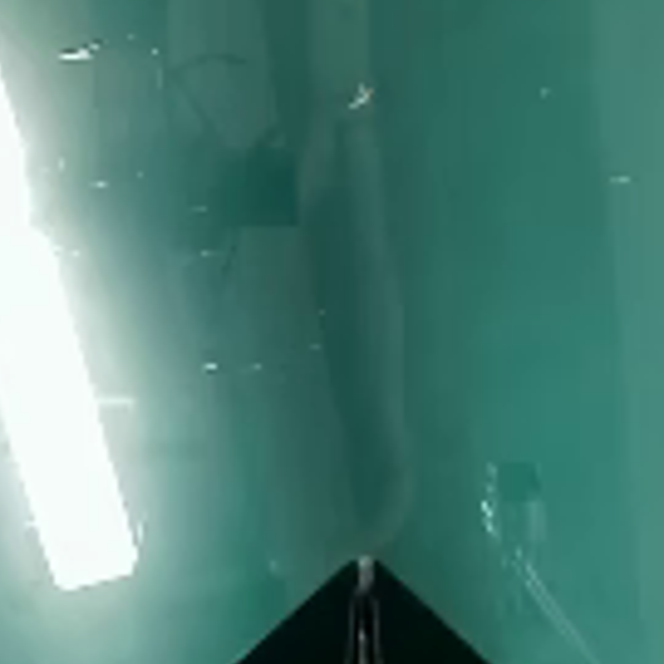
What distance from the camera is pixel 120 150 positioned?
341 millimetres

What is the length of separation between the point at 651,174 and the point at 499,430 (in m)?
0.09

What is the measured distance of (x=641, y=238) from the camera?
36.9cm

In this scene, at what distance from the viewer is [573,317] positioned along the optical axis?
373 millimetres

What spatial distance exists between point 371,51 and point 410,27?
0.01 metres

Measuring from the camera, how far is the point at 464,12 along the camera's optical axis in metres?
0.34

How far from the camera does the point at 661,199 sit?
0.37 metres

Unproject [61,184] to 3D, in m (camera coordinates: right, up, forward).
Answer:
(-0.077, 0.042, 0.341)

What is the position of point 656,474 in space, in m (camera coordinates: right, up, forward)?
(0.109, -0.048, 0.392)

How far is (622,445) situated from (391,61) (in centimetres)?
14.6

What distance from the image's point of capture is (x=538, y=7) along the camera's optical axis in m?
0.35

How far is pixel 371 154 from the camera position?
1.153 feet

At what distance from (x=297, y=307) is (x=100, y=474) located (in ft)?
0.26

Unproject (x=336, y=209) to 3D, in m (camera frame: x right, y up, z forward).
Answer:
(0.002, 0.036, 0.354)

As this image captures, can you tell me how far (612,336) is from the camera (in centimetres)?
37.7

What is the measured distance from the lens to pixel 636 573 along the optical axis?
0.40 m

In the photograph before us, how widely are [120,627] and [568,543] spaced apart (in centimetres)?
15.1

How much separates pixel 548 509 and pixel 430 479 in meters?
0.04
